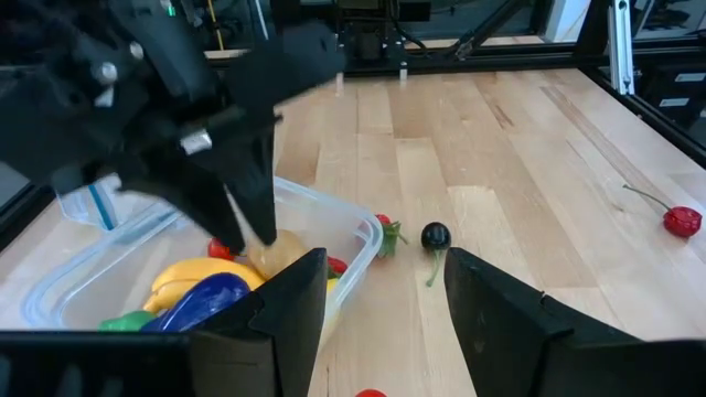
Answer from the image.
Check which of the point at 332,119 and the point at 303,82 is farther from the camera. Seen from the camera, of the point at 332,119 and the point at 303,82 the further one is the point at 332,119.
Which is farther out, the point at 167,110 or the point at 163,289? Comparing the point at 163,289 and the point at 167,110, the more distant object is the point at 163,289.
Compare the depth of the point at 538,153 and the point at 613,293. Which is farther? Comparing the point at 538,153 with the point at 613,293, the object at greater depth is the point at 538,153.
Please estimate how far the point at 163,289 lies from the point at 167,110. Taking depth into account, the point at 163,289 and the point at 167,110 are 14.6 centimetres apart.
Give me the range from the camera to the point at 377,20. In this image, the depth of the point at 377,20 is roughly 56.7 centimetres.
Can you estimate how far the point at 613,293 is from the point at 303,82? Taking depth into account, the point at 303,82 and the point at 613,293 are 27.6 centimetres apart.
